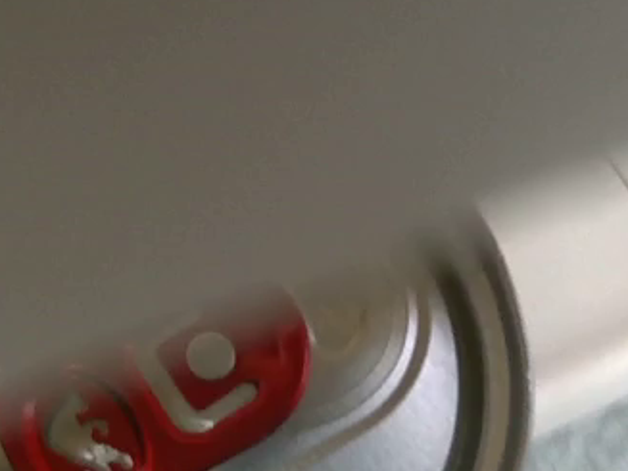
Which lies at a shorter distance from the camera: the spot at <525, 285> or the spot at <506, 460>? the spot at <506, 460>
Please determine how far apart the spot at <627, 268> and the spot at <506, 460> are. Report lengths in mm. about 190 mm
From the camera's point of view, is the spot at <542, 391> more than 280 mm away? no
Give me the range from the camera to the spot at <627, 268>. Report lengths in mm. about 241 mm
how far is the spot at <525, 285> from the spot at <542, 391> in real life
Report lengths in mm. about 33 mm
